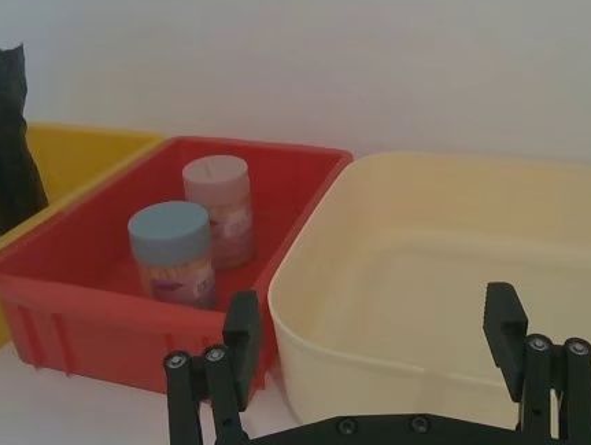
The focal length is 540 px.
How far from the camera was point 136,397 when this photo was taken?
330 mm

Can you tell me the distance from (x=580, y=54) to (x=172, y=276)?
33.8cm

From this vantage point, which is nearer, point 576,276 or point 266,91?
point 576,276

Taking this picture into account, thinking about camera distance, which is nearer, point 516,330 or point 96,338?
point 516,330

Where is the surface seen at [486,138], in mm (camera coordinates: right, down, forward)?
(167, -74, 456)

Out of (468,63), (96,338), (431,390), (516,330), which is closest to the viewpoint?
(516,330)

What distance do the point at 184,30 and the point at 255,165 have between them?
5.67 inches

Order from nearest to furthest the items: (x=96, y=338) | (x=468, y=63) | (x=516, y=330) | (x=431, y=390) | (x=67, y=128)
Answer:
(x=516, y=330) → (x=431, y=390) → (x=96, y=338) → (x=468, y=63) → (x=67, y=128)

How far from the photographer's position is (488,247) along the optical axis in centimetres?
43.0

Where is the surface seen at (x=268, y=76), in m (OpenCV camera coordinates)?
(-0.025, -0.136, 0.499)

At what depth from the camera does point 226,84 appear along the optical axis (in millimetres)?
520

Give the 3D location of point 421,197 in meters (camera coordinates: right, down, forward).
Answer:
(0.106, -0.022, 0.448)

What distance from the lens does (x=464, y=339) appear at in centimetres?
35.2

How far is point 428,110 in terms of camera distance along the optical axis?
0.460 meters

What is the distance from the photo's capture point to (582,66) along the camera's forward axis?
1.285 ft

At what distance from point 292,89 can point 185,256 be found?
22.3 centimetres

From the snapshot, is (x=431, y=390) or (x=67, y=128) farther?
(x=67, y=128)

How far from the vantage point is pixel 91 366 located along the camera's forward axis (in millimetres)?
341

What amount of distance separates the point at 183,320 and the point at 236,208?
14.6 centimetres

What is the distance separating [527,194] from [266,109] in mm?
253

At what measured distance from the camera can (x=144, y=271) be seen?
0.348 m

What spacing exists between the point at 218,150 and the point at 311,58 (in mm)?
121

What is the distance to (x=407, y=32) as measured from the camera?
0.427 metres
